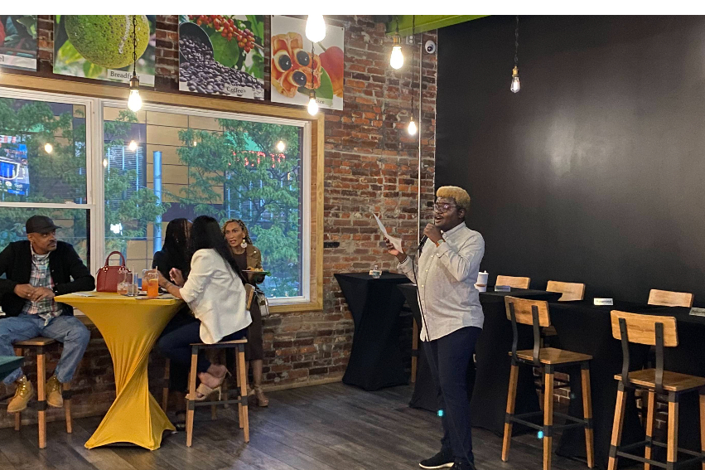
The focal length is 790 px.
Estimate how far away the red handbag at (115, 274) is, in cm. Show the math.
Opposite edges: (113, 250), (113, 292)
Actual size ≈ 27.9 cm
Size in pixels = 292 − 250 = 42 px
Distance from the camera = focal length × actual size / size in pixels = 790 × 27.9 / 42 = 524.8 cm
